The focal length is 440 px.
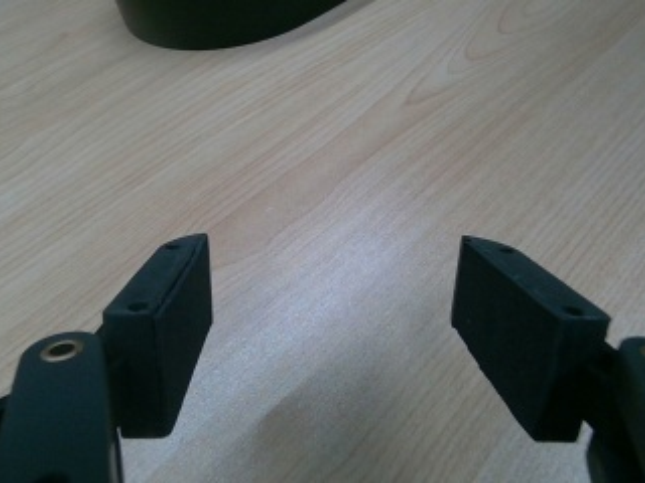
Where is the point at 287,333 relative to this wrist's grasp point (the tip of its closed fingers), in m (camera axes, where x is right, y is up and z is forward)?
(-0.014, -0.022, 0.024)

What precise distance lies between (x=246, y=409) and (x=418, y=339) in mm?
55

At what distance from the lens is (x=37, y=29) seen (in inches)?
11.12

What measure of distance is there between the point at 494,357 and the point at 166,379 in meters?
0.06

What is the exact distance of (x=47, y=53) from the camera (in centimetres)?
26.2

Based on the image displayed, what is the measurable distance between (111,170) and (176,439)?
0.12m

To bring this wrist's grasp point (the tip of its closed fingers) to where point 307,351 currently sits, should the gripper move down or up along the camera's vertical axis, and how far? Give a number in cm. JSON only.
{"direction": "down", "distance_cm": 2.7}

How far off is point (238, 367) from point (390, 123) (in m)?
0.12

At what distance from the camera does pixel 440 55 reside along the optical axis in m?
0.23

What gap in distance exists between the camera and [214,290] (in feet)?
0.48

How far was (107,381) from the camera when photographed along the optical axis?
5.9 centimetres

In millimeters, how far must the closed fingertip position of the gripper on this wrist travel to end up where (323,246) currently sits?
44

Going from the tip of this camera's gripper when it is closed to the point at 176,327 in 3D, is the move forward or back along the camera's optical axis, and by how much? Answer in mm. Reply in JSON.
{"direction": "back", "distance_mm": 38}

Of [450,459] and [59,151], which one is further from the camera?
[59,151]

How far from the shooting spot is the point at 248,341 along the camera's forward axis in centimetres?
13.6

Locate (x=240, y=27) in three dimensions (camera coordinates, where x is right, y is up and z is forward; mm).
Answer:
(-45, 119, 238)

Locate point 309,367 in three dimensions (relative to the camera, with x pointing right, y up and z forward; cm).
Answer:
(-0.4, -3.7, 13.0)

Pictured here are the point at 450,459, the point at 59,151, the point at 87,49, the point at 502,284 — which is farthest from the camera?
the point at 87,49

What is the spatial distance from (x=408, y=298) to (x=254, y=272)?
0.172 feet

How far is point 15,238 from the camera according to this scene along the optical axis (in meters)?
0.17

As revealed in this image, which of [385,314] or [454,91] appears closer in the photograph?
[385,314]

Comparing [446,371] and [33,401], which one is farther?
[446,371]

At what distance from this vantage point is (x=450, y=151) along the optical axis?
18.2 cm

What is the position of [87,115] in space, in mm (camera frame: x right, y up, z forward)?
(-121, 65, 216)

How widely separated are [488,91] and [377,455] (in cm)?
16.6

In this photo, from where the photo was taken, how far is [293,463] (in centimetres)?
11.4

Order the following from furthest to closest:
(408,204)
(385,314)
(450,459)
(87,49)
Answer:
1. (87,49)
2. (408,204)
3. (385,314)
4. (450,459)
